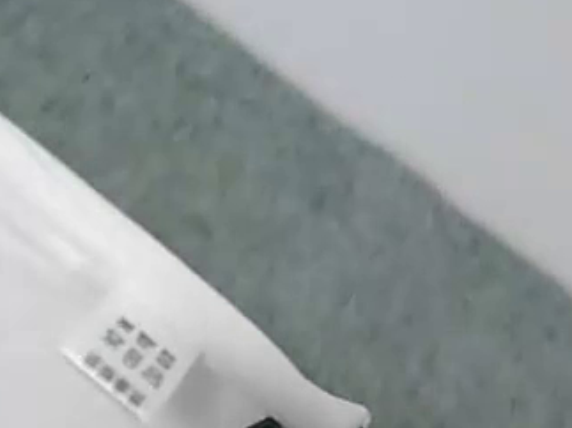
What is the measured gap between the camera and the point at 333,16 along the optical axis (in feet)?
1.200

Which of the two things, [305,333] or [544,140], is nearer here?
[305,333]

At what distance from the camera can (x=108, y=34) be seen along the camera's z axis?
32.0cm

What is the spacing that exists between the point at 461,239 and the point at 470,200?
0.024 meters

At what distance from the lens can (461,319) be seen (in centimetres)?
34.5

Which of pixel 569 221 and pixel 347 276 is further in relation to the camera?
pixel 569 221

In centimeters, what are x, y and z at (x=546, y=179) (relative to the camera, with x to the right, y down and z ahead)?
(13.0, -1.8, 39.1)

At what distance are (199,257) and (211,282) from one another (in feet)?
0.034

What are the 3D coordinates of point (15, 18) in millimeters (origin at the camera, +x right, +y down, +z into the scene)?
(-95, -69, 303)

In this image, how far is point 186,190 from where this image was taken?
0.306m

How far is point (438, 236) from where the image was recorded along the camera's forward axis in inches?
14.16

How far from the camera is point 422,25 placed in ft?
1.174

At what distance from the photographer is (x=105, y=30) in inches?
12.58

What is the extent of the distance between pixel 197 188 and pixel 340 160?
0.073m

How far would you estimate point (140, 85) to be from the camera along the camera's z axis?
317 millimetres

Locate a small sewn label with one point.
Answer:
(131,356)

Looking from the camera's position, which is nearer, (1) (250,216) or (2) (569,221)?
(1) (250,216)

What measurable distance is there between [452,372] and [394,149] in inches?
4.21
